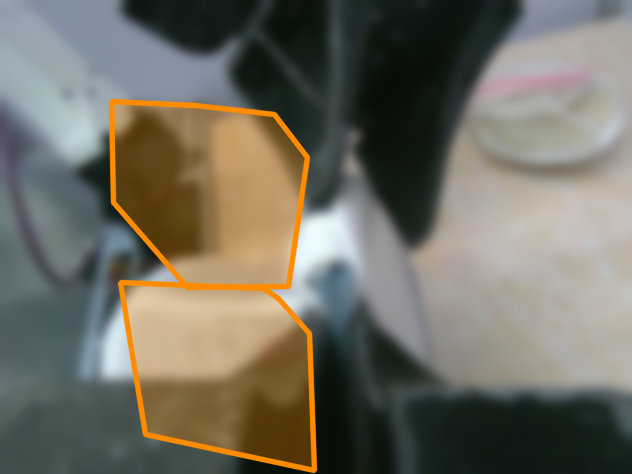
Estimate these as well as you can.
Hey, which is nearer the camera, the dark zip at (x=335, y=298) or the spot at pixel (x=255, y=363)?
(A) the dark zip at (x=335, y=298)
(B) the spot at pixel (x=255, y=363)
B

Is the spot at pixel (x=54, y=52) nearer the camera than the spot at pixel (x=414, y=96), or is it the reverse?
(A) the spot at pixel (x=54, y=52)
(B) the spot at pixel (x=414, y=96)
B

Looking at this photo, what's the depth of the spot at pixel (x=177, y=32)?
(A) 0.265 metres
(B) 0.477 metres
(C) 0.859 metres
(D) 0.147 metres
A

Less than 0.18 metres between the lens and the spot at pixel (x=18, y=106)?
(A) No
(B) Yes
A

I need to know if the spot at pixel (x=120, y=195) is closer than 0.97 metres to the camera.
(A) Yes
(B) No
A

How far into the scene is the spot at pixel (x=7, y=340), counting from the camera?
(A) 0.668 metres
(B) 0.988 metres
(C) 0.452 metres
C

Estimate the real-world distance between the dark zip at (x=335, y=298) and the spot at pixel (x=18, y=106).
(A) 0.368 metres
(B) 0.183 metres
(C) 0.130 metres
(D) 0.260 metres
A

